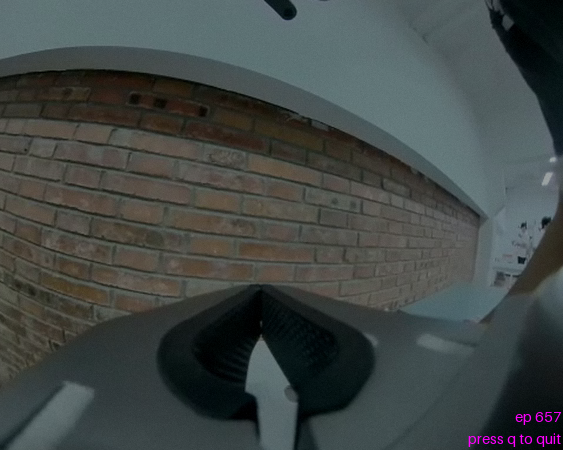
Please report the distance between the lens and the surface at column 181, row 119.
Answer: 13.9 inches
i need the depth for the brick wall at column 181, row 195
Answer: 14.6 inches
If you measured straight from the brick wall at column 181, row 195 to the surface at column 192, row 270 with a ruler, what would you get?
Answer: 7.2 inches
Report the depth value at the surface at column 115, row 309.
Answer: 12.5 inches
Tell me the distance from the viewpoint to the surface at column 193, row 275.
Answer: 15.6 inches
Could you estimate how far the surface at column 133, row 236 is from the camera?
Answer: 13.1 inches
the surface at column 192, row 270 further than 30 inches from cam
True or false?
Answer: false
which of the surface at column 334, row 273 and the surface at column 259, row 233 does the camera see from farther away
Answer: the surface at column 334, row 273
